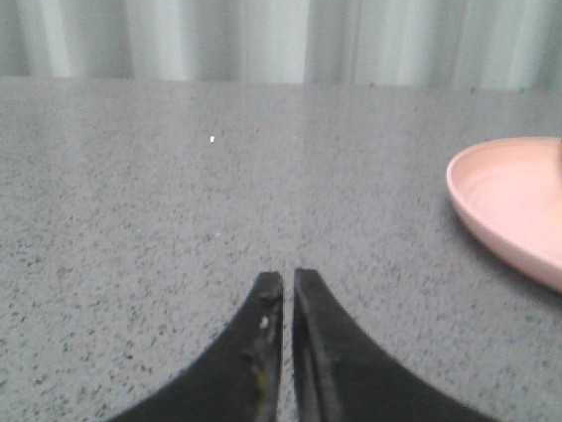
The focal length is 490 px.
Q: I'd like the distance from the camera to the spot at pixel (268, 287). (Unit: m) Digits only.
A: 0.102
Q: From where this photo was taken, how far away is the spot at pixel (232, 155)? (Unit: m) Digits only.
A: 0.413
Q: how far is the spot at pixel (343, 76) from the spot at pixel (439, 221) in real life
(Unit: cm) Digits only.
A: 36.0
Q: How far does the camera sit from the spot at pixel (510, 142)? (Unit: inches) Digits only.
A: 14.6
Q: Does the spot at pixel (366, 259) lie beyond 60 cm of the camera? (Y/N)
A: N.
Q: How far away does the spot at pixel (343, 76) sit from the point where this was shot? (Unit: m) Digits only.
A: 0.632
